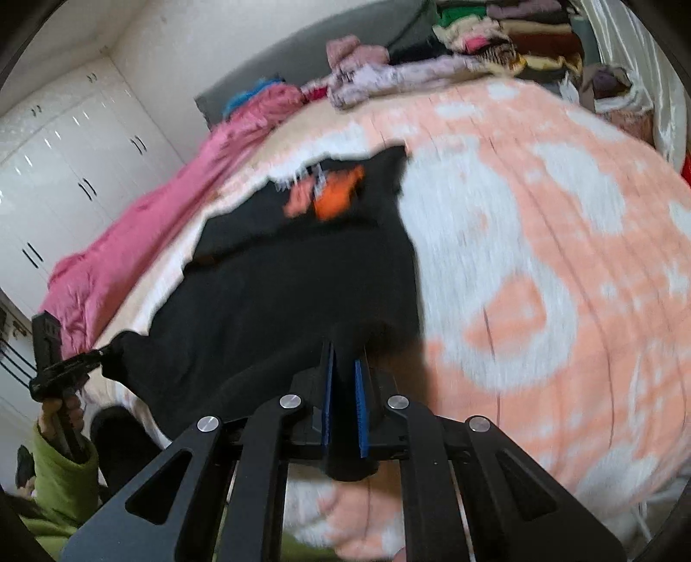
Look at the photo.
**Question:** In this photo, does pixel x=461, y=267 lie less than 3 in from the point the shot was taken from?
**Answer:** No.

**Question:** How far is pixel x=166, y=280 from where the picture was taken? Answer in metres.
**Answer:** 0.491 m.

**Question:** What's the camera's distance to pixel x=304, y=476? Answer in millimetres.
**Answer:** 142 mm.

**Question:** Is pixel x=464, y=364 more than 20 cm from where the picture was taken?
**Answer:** No.

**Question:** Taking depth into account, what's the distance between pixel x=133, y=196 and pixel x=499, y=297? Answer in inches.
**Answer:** 112.7 in.

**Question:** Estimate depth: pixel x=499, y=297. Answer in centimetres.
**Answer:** 16.4 cm.

